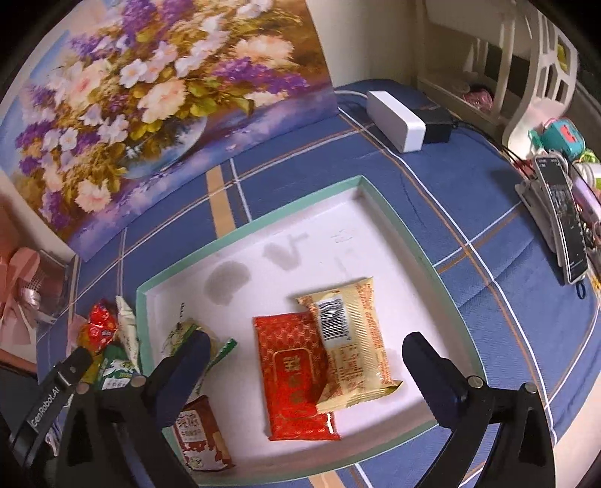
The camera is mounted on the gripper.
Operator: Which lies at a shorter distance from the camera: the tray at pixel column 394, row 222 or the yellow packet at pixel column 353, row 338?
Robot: the yellow packet
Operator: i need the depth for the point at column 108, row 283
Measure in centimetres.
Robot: 27.9 cm
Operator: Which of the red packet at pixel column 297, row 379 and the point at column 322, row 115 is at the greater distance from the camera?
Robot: the point at column 322, row 115
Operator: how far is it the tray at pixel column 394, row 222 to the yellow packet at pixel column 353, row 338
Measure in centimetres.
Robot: 10.9 cm
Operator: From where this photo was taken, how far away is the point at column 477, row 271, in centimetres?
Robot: 17.6 cm
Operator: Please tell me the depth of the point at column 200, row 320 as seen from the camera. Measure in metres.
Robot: 0.215 m
